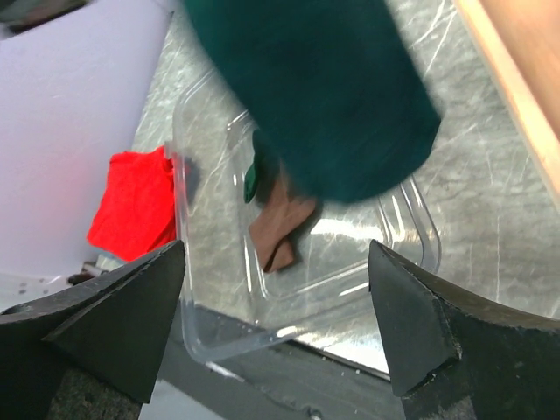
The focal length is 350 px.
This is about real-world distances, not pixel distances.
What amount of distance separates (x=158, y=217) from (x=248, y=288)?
0.235 m

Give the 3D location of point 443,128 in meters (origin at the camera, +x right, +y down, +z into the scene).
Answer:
(0.172, -0.088, 0.376)

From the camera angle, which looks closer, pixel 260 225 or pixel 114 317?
pixel 114 317

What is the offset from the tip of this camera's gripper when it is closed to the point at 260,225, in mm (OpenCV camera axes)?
(-32, 5, 334)

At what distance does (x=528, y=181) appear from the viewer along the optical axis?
0.313 meters

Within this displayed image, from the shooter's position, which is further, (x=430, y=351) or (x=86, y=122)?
(x=86, y=122)

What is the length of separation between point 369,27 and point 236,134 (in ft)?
1.562

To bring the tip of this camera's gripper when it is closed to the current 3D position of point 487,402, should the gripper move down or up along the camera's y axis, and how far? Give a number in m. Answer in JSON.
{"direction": "down", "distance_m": 0.018}

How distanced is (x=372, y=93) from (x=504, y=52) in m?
0.240

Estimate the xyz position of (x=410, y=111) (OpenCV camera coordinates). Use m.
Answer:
(0.057, -0.045, 0.158)

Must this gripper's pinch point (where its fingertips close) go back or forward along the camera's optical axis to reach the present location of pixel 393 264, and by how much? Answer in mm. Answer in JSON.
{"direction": "back", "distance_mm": 35}

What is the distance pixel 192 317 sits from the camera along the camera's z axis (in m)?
0.415

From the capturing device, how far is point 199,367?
494mm

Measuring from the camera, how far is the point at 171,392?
516 mm

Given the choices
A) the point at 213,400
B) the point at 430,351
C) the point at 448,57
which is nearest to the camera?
the point at 430,351

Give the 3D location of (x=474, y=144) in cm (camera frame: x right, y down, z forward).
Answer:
(19.3, -6.5, 35.1)

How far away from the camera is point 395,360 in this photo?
0.110m

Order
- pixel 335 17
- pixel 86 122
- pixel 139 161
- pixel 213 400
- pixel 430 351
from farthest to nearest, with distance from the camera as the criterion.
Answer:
pixel 86 122 > pixel 139 161 > pixel 213 400 > pixel 335 17 > pixel 430 351

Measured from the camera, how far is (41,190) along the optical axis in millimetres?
743

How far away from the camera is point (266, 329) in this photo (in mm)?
447

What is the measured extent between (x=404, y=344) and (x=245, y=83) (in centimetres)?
11.2

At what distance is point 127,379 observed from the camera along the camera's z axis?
3.80 inches

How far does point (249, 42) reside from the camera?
0.427ft

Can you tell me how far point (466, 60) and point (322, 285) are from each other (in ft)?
1.000

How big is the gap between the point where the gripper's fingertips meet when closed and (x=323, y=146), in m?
0.052

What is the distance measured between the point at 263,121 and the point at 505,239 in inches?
10.77
